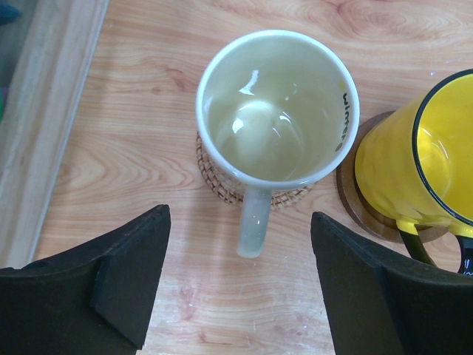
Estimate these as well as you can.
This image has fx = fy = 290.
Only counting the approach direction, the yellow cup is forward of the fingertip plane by 2.4 cm.
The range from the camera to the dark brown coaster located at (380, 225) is 22.8 cm.
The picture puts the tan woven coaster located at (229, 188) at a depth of 23.2 cm.
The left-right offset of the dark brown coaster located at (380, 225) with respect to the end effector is 11.1 cm to the right.
